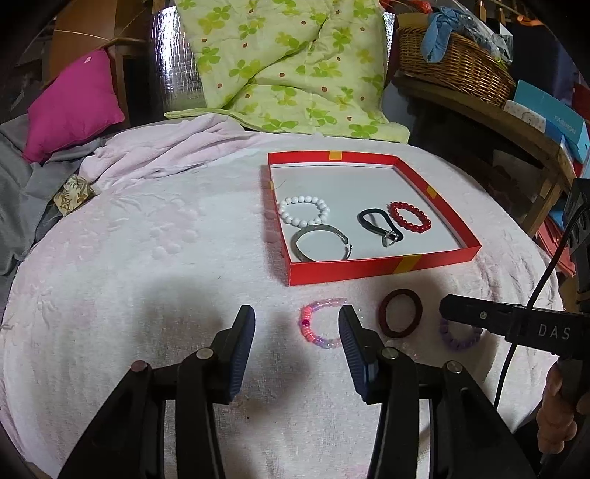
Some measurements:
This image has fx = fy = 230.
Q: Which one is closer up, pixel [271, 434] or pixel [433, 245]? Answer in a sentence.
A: Checking pixel [271, 434] against pixel [433, 245], the one with less depth is pixel [271, 434].
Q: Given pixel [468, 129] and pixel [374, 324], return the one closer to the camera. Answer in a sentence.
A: When pixel [468, 129] and pixel [374, 324] are compared by distance to the camera, the closer is pixel [374, 324].
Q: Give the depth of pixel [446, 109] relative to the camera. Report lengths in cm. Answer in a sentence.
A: The range from the camera to pixel [446, 109] is 80.7 centimeters.
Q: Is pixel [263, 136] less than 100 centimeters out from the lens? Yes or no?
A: yes
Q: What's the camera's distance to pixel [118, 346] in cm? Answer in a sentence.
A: Pixel [118, 346] sits 15.3 centimeters from the camera.
